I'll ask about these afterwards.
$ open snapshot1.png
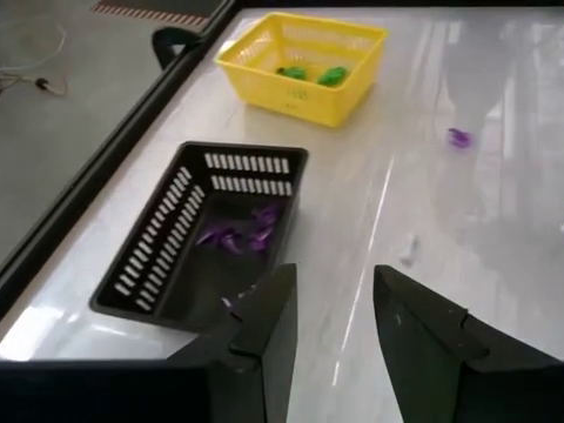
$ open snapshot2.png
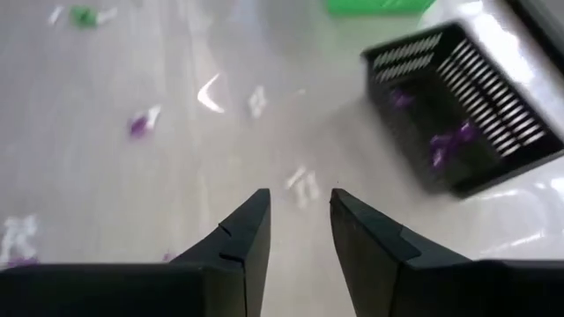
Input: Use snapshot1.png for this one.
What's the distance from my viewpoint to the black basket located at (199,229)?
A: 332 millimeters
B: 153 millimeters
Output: A
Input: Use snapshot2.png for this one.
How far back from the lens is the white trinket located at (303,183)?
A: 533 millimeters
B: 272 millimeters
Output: B
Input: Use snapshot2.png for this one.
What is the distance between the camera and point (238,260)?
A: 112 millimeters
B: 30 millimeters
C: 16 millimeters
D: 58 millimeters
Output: D
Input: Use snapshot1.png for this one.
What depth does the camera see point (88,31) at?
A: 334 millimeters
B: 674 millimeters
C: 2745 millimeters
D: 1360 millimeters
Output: C
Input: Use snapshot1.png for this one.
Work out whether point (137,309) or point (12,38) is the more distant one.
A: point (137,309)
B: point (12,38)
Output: B
